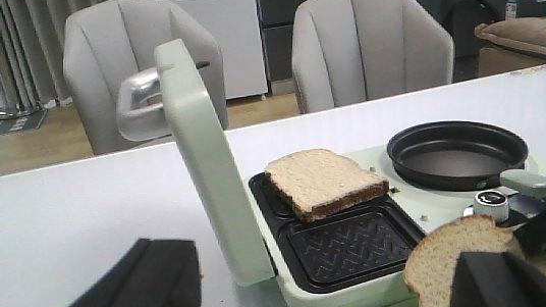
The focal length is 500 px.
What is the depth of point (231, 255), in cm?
36.7
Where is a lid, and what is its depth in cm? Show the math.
Position in the image: (190, 115)
Edges: (190, 171), (231, 155)
Span in pixels = sqrt((231 - 190)^2 + (171 - 155)^2) = 44 px
Actual span: about 3.0 cm
Distance from the camera = focal length * actual span / span in pixels = 500 * 3.0 / 44 = 34.1 cm
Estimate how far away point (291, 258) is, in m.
0.466
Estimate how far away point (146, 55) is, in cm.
166.8
